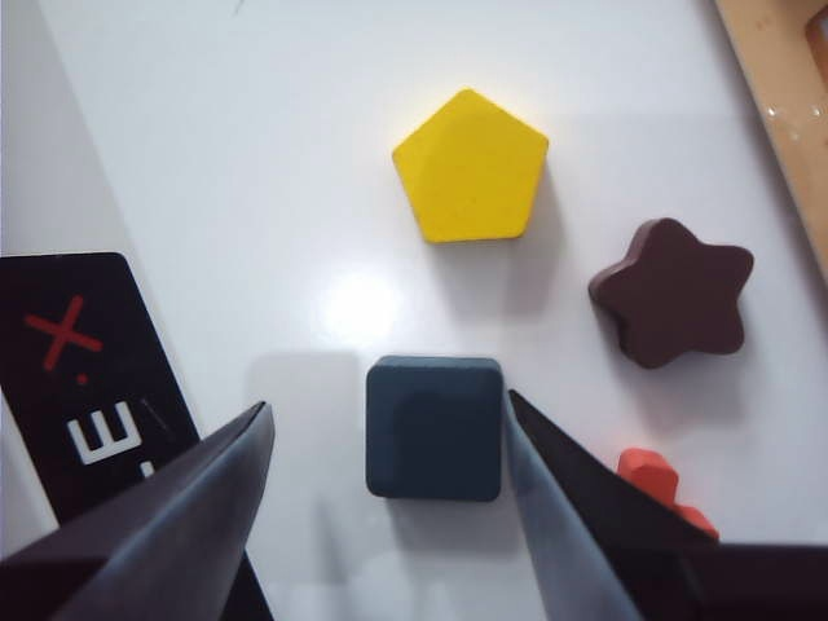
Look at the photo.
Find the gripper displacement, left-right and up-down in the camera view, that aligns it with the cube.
Right: 1.2 centimeters and down: 0.4 centimeters
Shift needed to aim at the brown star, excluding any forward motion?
Right: 6.4 centimeters and up: 2.8 centimeters
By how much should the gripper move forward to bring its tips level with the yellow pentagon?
2.0 centimeters
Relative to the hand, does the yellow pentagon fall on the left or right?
Right
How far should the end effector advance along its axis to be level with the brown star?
0.6 centimeters
